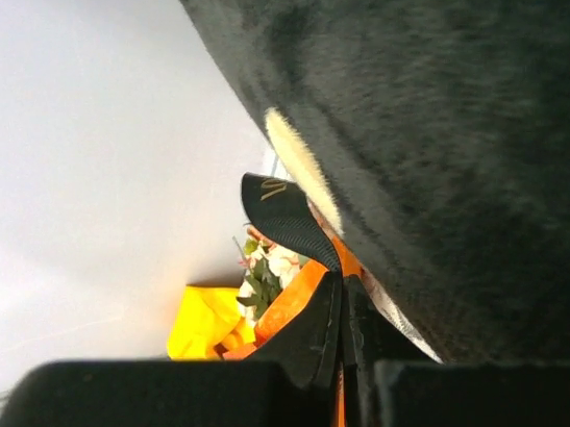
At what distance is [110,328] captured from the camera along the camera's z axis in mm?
985

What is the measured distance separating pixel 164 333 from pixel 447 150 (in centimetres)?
108.9

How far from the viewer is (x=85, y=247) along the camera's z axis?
30.71 inches

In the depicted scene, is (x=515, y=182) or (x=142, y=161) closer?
(x=515, y=182)

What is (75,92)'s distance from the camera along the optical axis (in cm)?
57.8

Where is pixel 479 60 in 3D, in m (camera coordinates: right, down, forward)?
(0.032, -0.025, 0.070)

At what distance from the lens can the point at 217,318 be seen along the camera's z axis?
935 mm

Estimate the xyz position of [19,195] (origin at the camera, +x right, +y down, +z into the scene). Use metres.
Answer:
(-0.354, -0.024, 0.657)

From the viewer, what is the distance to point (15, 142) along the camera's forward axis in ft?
1.96

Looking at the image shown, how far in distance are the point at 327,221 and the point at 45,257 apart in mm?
738

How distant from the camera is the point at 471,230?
3.10 inches

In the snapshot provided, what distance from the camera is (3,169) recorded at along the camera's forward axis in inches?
24.43

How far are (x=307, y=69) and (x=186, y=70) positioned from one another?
527 millimetres

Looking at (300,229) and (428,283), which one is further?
(300,229)

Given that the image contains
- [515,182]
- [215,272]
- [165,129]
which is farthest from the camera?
[215,272]

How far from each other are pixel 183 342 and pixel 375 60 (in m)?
0.98

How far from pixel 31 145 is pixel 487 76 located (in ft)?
2.12

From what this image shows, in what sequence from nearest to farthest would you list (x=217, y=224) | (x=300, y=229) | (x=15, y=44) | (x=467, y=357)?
(x=467, y=357)
(x=300, y=229)
(x=15, y=44)
(x=217, y=224)

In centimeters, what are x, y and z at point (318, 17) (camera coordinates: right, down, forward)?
(0.8, -4.6, 10.5)

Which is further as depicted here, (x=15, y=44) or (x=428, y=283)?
(x=15, y=44)

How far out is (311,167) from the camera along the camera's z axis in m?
0.13

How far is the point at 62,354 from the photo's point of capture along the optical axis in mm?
988

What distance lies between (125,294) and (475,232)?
0.92m
